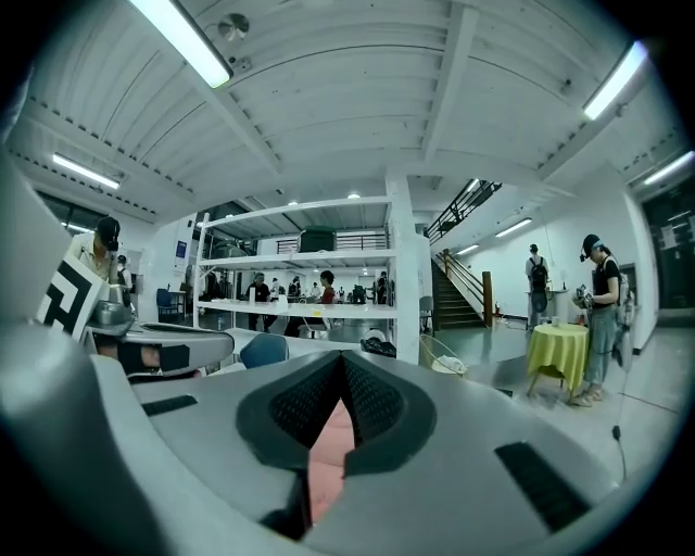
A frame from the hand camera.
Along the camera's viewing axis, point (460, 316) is 3.2 metres out.
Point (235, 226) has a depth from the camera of 1.5 metres.
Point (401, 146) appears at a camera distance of 1.6 metres.
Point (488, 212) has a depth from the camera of 2.8 metres.
